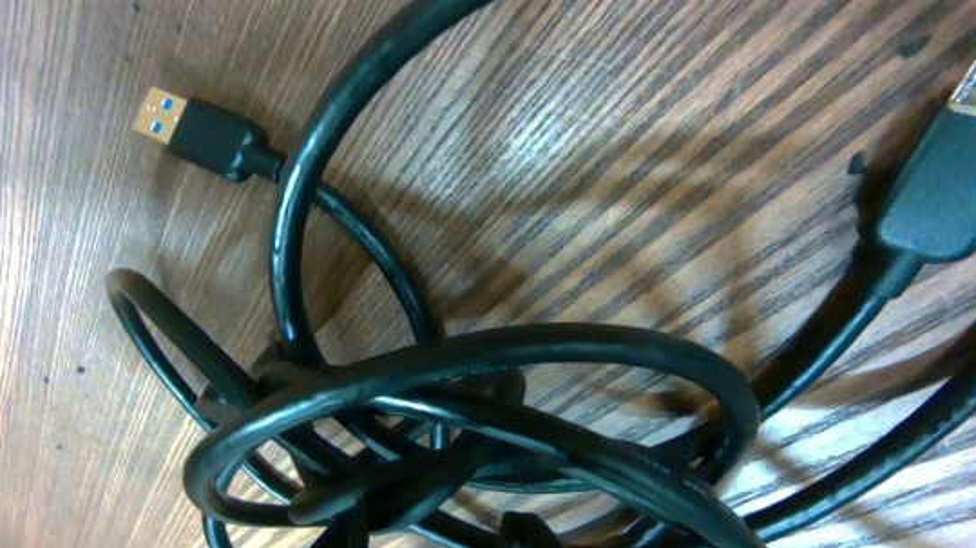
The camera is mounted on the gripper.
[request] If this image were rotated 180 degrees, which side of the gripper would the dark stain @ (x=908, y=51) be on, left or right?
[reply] left
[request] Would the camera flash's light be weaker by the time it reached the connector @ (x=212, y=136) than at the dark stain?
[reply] yes
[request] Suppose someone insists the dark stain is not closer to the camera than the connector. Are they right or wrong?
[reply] wrong
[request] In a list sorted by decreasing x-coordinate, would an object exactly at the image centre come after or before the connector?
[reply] before
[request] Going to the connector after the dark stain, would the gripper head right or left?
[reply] left
